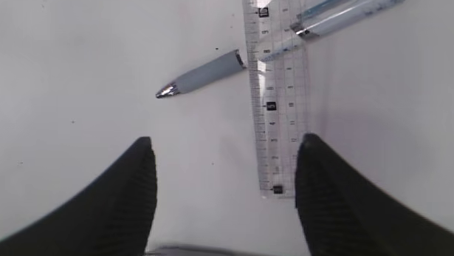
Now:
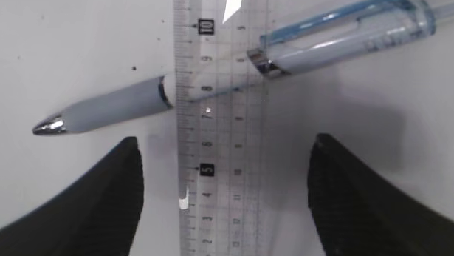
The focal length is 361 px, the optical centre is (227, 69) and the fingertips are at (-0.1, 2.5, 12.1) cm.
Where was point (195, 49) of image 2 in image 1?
[258, 27]
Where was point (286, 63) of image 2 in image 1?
[315, 29]
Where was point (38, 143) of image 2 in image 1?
[160, 104]
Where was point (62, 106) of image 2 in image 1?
[173, 77]
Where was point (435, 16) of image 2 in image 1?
out of view
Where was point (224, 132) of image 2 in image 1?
[280, 79]
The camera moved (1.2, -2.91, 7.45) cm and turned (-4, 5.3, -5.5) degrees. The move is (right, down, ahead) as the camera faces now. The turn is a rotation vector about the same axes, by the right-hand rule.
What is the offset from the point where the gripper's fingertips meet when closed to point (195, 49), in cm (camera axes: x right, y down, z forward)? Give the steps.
Same point in image 1: (258, 27)
Lens distortion: small
Corrected for the turn = (258, 27) rotated by (4, -5.3, 5.5) degrees = (230, 3)
Shift in y = 3 − 49 = -46 px
Pixels from centre = 3 − 69 = -66 px
Depth = (focal length × move down − pixels from centre × move ahead) ÷ shift = (361 × (-2.91) − (-66) × 7.45) ÷ (-46) = (-1050.51 − (-491.7)) ÷ (-46) = -558.81 ÷ (-46) = 12.1 cm
Right of the camera = (x − centre x) × depth ÷ focal length = (195 − 227) × 12.1 ÷ 361 = -1.1 cm
Down from the camera = (y − centre y) × depth ÷ focal length = (49 − 69) × 12.1 ÷ 361 = -0.7 cm
From the fingertips = (right, down, depth) − fingertips = (-1.1, -0.7, 12.1) − (-0.1, 2.5, 12.1) = (-1.0, -3.2, 0.0) cm
If I closed now, would that point be between the fingertips? no
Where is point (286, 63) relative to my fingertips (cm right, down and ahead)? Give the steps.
Same point in image 1: (315, 29)
Lens distortion: small
Corrected for the turn = (315, 29) rotated by (4, -5.3, 5.5) degrees = (286, 11)
Shift in y = 11 − 63 = -52 px
Pixels from centre = 11 − 69 = -58 px
Depth = (focal length × move down − pixels from centre × move ahead) ÷ shift = (361 × (-2.91) − (-58) × 7.45) ÷ (-52) = (-1050.51 − (-432.1)) ÷ (-52) = -618.41 ÷ (-52) = 11.9 cm
Right of the camera = (x − centre x) × depth ÷ focal length = (286 − 227) × 11.9 ÷ 361 = 1.9 cm
Down from the camera = (y − centre y) × depth ÷ focal length = (63 − 69) × 11.9 ÷ 361 = -0.2 cm
From the fingertips = (right, down, depth) − fingertips = (1.9, -0.2, 11.9) − (-0.1, 2.5, 12.1) = (2.0, -2.7, -0.2) cm
If I closed now, would that point be between the fingertips? no
